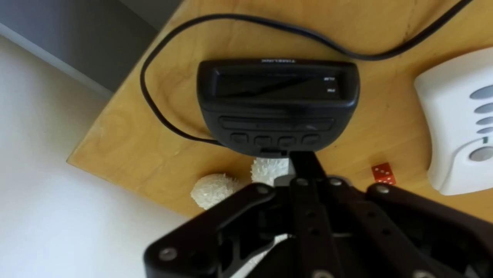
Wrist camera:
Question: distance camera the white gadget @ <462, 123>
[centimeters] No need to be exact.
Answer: Around 18 centimeters.

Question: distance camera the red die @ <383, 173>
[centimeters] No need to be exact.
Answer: Around 25 centimeters.

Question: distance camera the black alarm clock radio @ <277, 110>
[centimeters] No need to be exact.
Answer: Around 16 centimeters.

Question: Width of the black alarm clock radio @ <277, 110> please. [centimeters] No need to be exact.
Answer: Around 6 centimeters.

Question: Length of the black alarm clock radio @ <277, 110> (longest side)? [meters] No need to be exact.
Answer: Around 0.09 meters.

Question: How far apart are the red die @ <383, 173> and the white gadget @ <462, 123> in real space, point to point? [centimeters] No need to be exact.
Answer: Around 9 centimeters.

